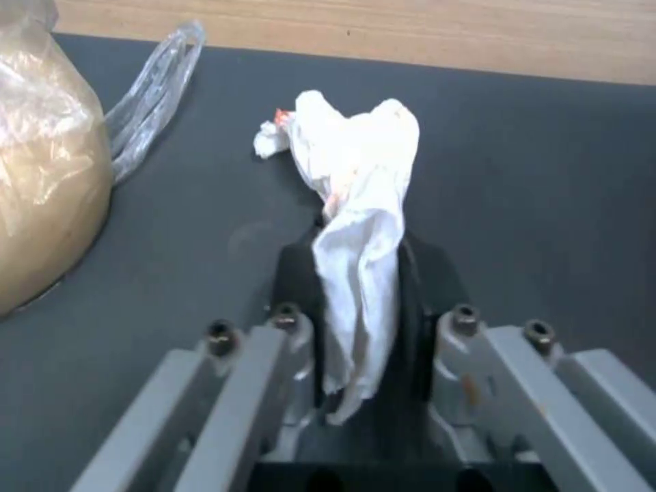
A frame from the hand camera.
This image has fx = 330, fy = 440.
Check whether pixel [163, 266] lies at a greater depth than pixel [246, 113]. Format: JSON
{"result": false}
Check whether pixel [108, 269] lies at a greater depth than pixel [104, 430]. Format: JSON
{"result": true}
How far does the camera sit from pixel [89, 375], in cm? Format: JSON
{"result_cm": 9.2}
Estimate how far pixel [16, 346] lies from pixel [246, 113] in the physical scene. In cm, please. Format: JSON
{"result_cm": 10.4}
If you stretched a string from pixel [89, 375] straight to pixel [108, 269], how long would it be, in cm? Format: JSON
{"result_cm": 2.7}
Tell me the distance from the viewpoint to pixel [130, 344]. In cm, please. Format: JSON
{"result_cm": 9.8}
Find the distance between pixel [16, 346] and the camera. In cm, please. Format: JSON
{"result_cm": 9.4}
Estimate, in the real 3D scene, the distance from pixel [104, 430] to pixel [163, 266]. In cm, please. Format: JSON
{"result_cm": 4.0}
